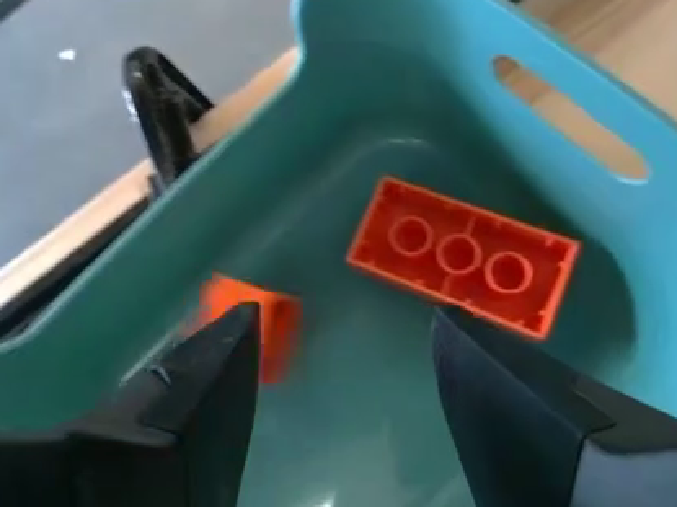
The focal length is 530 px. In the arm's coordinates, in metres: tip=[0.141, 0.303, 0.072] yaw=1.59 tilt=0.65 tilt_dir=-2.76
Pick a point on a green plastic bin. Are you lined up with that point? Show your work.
Green plastic bin: at (630, 202)
Spot straight below the gripper: (400, 348)
Error right in the image ≈ 0.068 m
Error up in the image ≈ 0.036 m
Image right, in the arm's axes = (cos(yaw), sin(yaw)) = (cos(1.59), sin(1.59)) = (-0.019, 1.000)
Image up, in the arm's axes = (-sin(yaw), cos(yaw)) = (-1.000, -0.019)
Move = error right × image right + error up × image up = 0.068 × (-0.019, 1.000) + 0.036 × (-1.000, -0.019) = (-0.037, 0.067) m
Target = tip + move = (0.141, 0.303) + (-0.037, 0.067) = (0.104, 0.370) m
Length of the move = √((-0.037)² + 0.067²) = 0.077 m
Lined up (within 0.02 m)? 0.077 ≥ 0.02, so no
